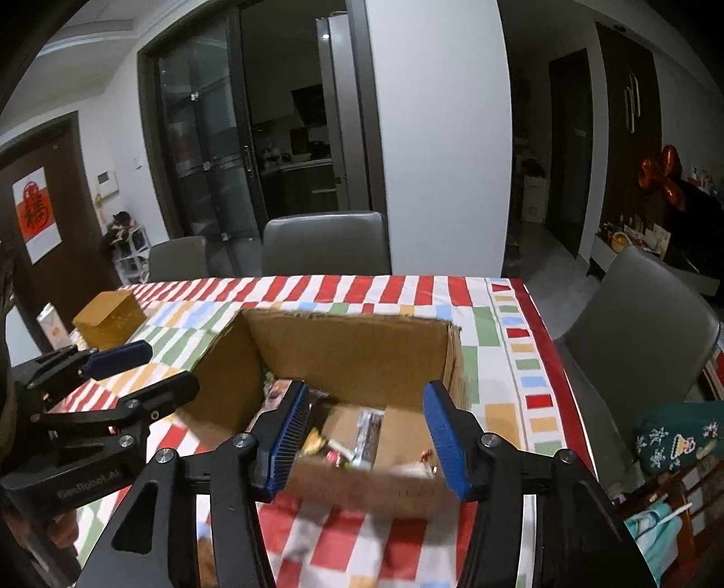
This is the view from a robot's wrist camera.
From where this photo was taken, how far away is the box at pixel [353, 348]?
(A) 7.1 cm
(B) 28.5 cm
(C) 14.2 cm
B
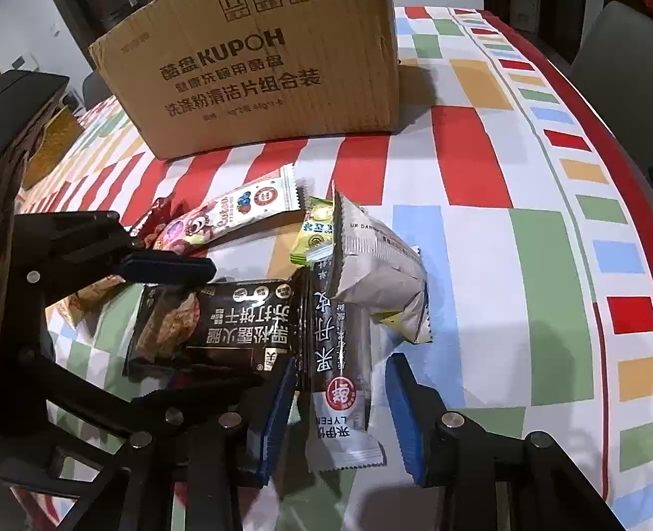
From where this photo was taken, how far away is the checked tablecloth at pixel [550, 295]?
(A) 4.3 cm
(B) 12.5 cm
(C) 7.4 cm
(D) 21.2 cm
B
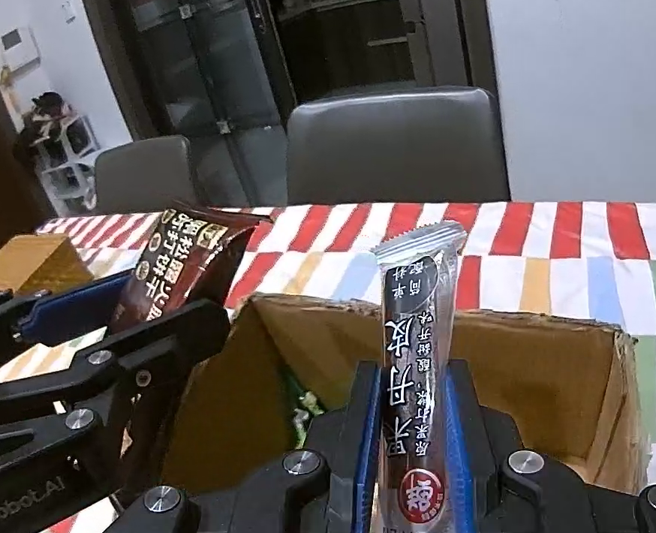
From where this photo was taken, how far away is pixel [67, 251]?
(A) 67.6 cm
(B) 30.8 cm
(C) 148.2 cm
A
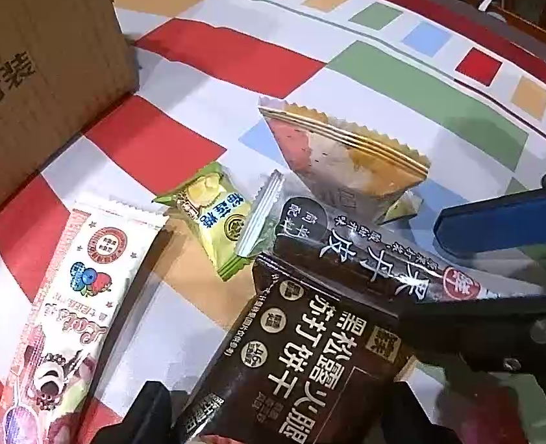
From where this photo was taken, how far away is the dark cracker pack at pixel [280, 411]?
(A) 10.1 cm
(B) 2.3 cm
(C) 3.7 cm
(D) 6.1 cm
A
